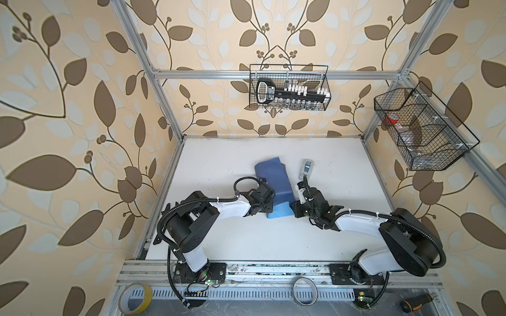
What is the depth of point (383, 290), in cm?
70.4
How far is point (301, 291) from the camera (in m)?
0.721
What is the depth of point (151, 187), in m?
0.968
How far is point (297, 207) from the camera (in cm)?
80.4
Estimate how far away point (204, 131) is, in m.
1.251
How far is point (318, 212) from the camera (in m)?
0.700
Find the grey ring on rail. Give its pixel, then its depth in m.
(305, 291), 0.722 m
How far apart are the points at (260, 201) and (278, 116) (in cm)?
59.5
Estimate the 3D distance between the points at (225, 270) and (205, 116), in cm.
80.5
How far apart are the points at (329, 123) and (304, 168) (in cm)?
35.7
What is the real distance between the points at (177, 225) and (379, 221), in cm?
51.1
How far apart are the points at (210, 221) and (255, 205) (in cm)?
24.0
